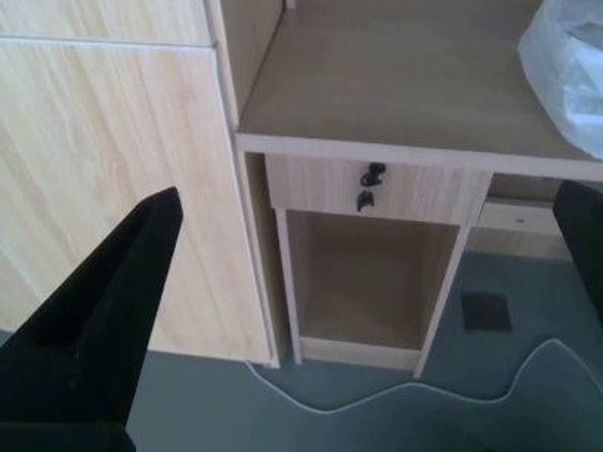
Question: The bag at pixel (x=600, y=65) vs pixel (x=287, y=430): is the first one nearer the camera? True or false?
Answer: True

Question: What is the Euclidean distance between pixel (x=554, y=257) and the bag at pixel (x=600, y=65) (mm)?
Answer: 875

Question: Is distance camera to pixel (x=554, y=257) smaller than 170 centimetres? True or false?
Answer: True

